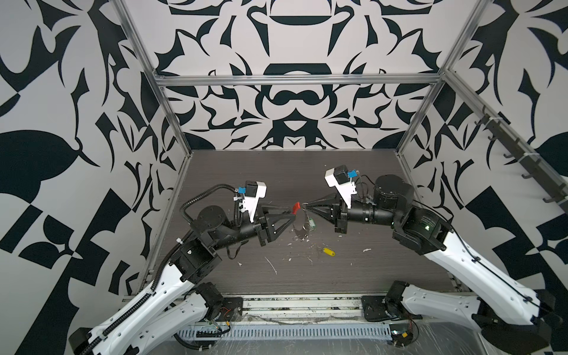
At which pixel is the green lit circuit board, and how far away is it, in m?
(399, 331), 0.728 m
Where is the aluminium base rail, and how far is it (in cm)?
(254, 308), 76.4 cm
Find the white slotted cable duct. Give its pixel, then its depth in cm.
(251, 331), 71.6 cm
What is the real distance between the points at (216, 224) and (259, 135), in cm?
81.5
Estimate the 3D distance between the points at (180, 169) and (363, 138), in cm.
101.4
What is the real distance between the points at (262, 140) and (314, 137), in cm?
28.5
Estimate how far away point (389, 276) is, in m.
0.829
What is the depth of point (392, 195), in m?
0.429
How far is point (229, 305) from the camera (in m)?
0.750
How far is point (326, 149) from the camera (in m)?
1.284
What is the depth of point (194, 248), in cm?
49.9
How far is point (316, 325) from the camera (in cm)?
72.4
